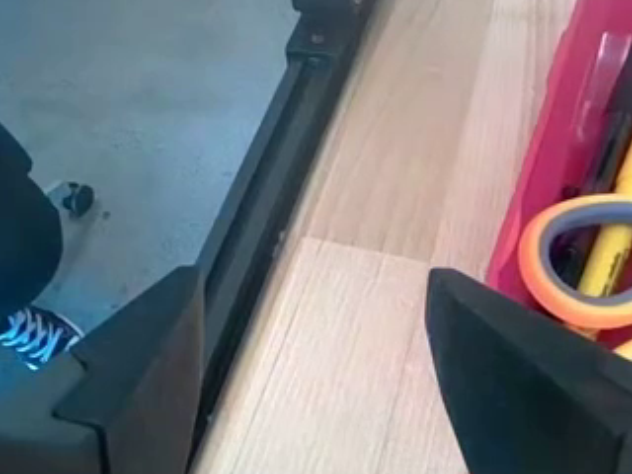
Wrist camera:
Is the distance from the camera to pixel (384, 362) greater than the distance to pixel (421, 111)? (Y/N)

N

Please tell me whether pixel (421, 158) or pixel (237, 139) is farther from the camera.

pixel (237, 139)

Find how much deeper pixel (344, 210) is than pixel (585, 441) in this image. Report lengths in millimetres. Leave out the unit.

163

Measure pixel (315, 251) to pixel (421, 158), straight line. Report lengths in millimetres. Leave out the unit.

55

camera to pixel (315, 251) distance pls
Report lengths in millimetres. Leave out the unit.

222

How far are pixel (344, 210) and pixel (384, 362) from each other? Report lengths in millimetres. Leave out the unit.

59

